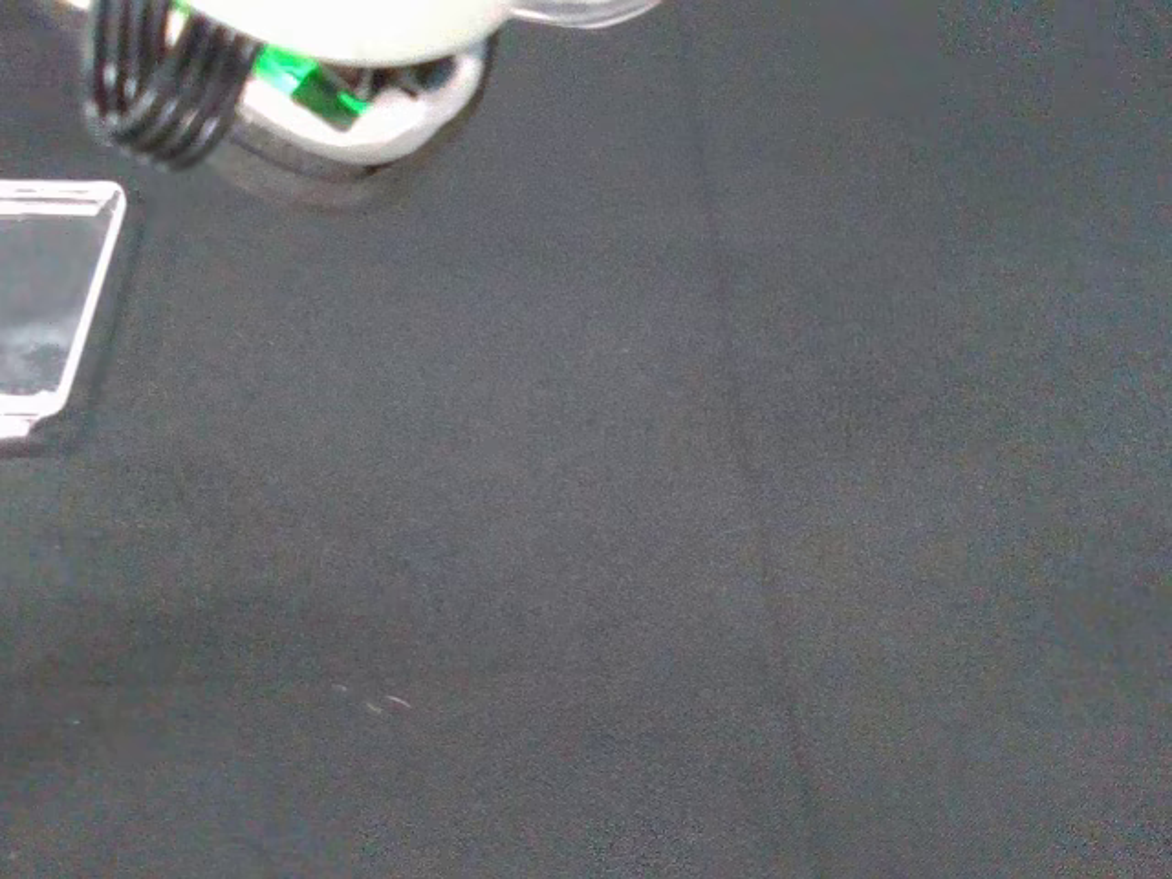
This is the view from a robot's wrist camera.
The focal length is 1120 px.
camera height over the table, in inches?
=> The camera is at 10.4 inches.
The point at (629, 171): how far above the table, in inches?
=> Its height is 0.0 inches.
